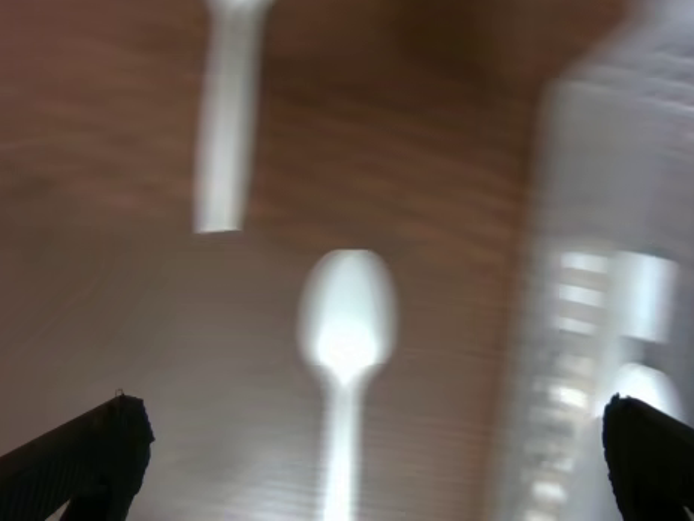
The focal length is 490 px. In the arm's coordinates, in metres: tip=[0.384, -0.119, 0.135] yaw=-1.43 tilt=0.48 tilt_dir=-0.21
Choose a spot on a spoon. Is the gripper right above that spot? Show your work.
Spoon: pixel (346, 325)
Going straight down, the gripper lands at: (316, 319)
Offset right in the image ≈ 0.015 m
Offset up in the image ≈ -0.003 m
Image right, in the arm's axes = (cos(yaw), sin(yaw)) = (cos(-1.43), sin(-1.43)) = (0.140, -0.990)
Image up, in the arm's axes = (-sin(yaw), cos(yaw)) = (0.990, 0.140)
Move = offset right × image right + offset up × image up = 0.015 × (0.140, -0.990) + (-0.003) × (0.990, 0.140) = (-0.001, -0.015) m
Goal = tip + move = (0.384, -0.119) + (-0.001, -0.015) = (0.383, -0.134) m
Distance to move = √((-0.001)² + (-0.015)²) = 0.015 m
Lined up (within 0.02 m)? 0.015 < 0.02, so yes
